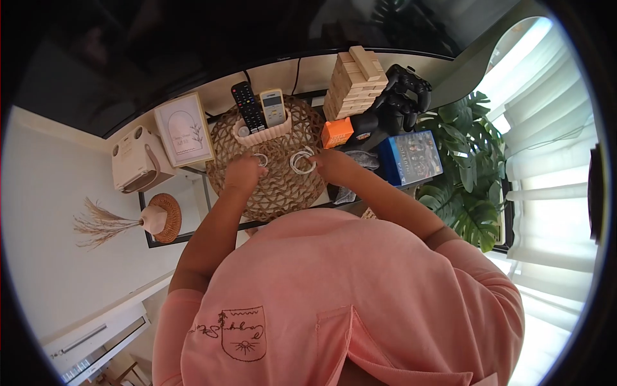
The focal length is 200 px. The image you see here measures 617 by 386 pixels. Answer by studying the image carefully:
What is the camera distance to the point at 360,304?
5.88 inches

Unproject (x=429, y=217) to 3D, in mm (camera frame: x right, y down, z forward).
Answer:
(234, 44, 311)

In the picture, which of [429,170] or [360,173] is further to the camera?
[429,170]

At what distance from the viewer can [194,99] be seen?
41.6 cm

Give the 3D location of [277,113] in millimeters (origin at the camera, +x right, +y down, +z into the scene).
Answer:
(-67, -206, 477)

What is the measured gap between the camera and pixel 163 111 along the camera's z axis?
1.355 ft

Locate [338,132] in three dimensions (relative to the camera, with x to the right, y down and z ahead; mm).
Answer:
(88, -150, 465)

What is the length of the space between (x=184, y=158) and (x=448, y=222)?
97.6 cm

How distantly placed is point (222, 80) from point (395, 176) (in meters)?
0.537

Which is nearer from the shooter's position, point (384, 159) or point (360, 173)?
point (360, 173)

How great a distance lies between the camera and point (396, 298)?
0.479 ft

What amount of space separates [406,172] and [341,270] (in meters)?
0.409

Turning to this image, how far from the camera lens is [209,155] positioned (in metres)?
0.514

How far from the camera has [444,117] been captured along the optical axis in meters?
0.576

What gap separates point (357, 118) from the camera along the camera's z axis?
0.458 m

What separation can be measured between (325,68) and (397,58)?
0.273 metres

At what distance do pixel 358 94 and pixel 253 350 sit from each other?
0.416 meters

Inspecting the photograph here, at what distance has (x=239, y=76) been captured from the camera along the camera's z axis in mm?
431

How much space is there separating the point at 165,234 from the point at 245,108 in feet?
1.520

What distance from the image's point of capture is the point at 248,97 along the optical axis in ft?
1.353
